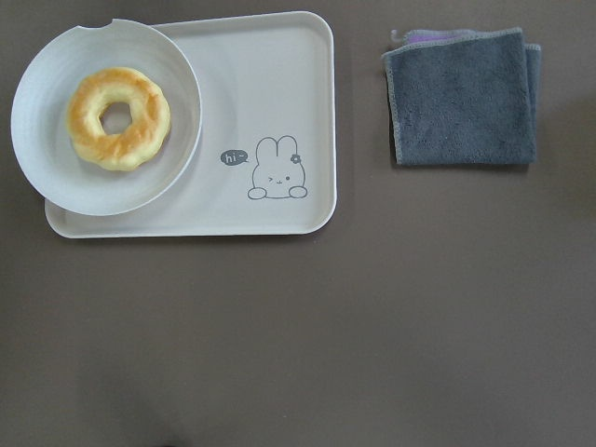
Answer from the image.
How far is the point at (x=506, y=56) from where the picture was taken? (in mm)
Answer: 393 millimeters
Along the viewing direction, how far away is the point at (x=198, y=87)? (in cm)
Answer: 41.9 centimeters
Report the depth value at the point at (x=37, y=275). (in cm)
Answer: 46.1 centimeters
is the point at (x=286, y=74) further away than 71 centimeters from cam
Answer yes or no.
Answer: no
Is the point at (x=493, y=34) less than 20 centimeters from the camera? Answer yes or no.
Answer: no
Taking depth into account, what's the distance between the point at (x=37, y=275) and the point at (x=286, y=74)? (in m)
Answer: 0.338 meters
